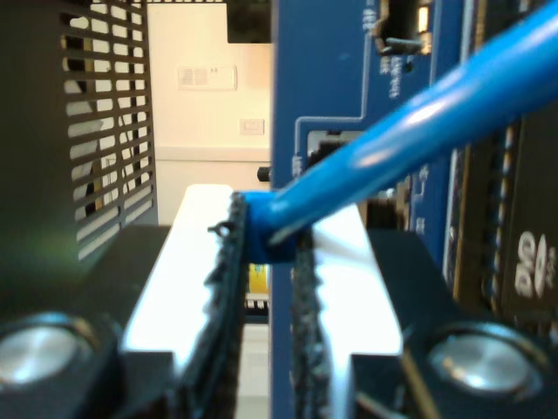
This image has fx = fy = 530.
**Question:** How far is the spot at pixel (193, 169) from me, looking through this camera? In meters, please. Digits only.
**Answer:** 2.504

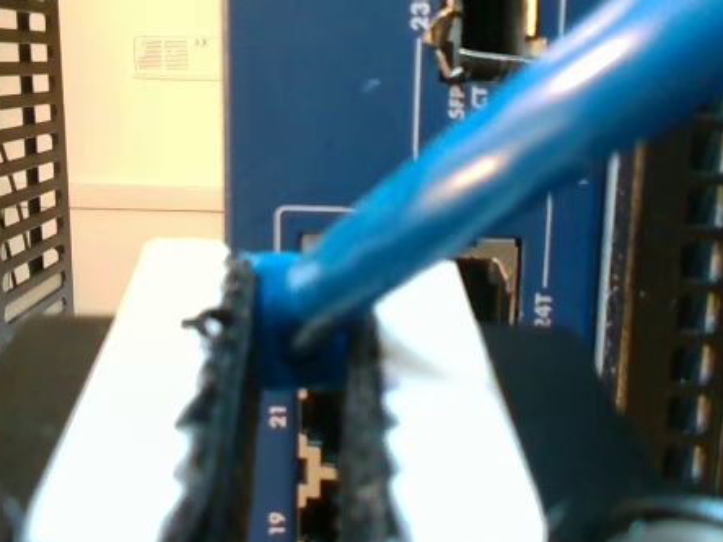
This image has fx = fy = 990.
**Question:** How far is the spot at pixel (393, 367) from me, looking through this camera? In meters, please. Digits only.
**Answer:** 0.086

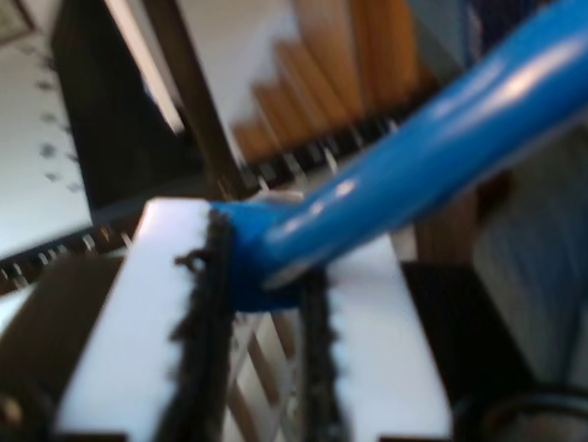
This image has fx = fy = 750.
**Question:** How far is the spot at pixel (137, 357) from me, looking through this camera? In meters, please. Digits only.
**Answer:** 0.075

